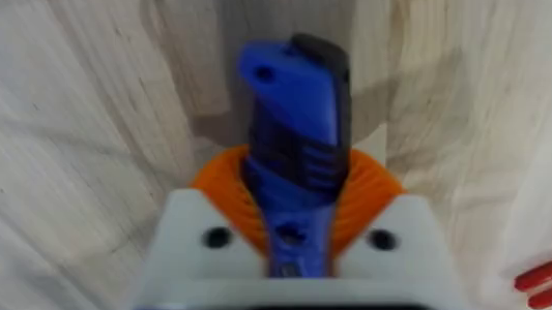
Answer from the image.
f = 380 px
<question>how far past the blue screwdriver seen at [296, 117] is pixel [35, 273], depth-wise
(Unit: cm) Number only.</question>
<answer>10</answer>
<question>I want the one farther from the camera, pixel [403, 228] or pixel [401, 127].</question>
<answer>pixel [401, 127]</answer>
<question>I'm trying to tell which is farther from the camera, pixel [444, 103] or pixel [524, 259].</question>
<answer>pixel [524, 259]</answer>
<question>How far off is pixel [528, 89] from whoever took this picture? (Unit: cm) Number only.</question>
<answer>20</answer>
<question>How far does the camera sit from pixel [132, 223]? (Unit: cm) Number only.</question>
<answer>24</answer>
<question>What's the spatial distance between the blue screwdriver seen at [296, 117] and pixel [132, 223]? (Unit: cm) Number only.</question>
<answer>14</answer>
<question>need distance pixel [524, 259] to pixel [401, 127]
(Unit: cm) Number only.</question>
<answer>21</answer>
